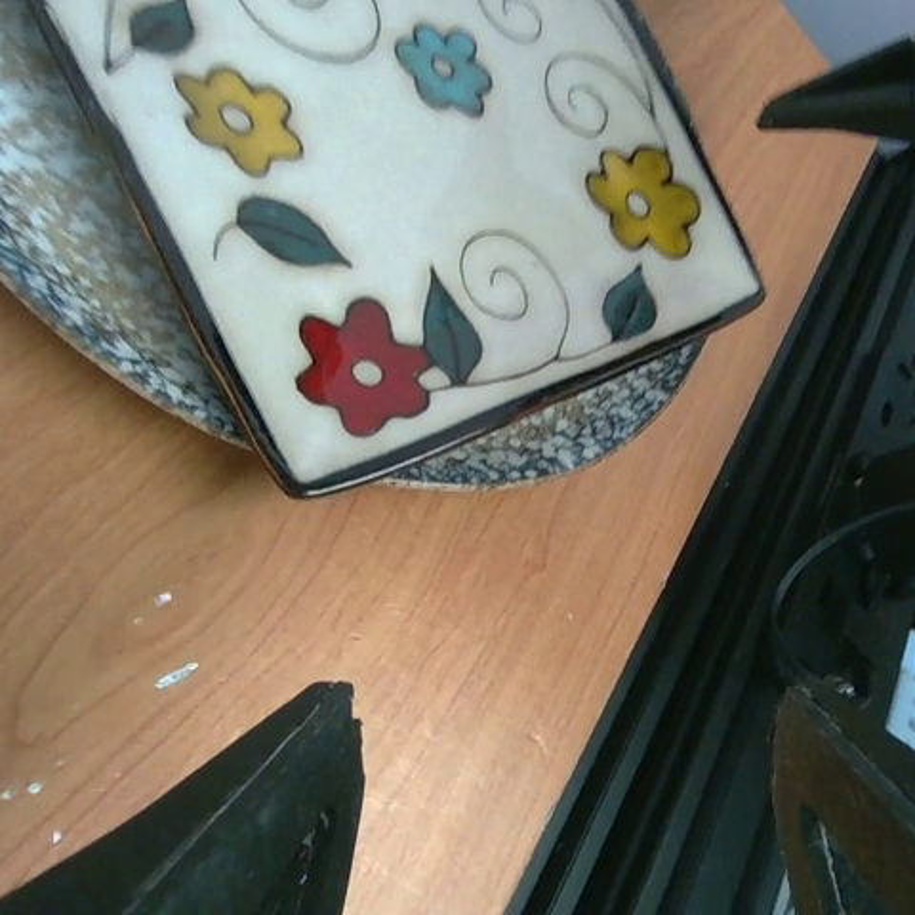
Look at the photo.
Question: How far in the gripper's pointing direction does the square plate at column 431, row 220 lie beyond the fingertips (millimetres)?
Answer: Approx. 175 millimetres

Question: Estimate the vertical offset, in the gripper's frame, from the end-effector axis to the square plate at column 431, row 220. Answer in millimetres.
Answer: Up by 41 millimetres

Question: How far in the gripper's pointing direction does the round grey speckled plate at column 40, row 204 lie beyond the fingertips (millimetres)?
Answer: Approx. 122 millimetres

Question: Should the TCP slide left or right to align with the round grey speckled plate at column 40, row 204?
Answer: Left

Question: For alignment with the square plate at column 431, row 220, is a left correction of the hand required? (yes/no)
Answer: Yes

